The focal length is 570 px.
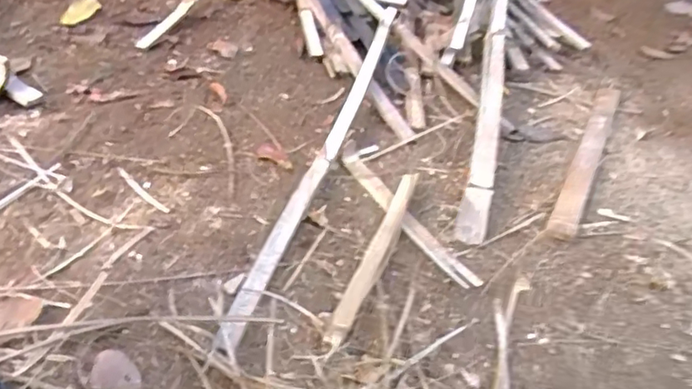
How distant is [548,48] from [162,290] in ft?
3.366

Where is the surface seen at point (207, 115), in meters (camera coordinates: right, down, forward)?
(-0.242, -0.137, 1.003)

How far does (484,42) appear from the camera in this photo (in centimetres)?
121.3

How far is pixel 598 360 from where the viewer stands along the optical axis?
69.2 cm

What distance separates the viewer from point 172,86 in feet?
3.488

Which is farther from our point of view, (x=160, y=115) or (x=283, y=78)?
(x=283, y=78)

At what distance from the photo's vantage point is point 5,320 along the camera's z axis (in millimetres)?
635

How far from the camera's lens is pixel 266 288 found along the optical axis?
719 millimetres

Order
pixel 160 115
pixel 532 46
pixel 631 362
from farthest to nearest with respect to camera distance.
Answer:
pixel 532 46 → pixel 160 115 → pixel 631 362

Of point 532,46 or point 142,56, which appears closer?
point 142,56

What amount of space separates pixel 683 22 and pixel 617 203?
0.969 m

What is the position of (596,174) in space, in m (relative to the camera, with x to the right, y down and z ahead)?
(0.426, -0.035, 0.976)

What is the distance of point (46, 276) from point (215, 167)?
29.2cm

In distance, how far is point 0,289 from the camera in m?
0.666

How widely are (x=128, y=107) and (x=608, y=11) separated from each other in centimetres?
130.6

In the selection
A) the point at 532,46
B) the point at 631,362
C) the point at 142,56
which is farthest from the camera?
the point at 532,46

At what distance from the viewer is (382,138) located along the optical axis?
1.002 meters

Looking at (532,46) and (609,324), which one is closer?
(609,324)

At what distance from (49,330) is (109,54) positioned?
0.681m

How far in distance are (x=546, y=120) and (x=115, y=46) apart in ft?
2.836

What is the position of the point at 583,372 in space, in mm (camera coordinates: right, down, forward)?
(280, 210, 676)

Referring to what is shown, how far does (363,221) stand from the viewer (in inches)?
33.08

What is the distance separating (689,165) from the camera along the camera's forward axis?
3.363ft
